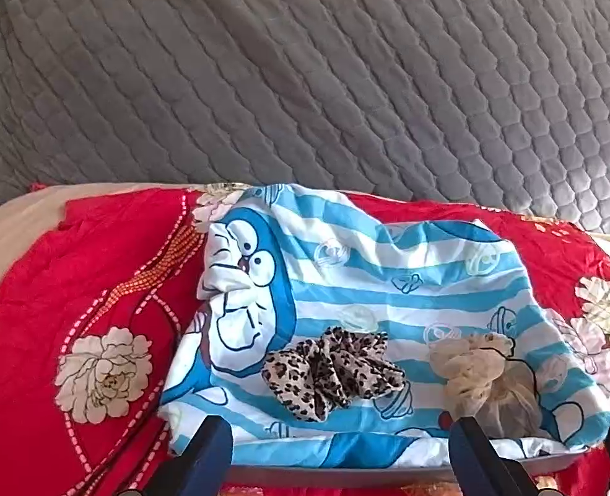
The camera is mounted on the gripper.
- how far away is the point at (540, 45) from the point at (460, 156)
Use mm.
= 261
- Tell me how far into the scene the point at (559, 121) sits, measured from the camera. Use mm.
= 555
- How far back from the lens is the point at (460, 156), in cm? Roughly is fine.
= 59
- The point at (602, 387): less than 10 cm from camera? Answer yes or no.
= no
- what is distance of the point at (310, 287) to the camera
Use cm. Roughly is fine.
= 38
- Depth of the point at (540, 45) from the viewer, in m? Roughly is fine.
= 0.50
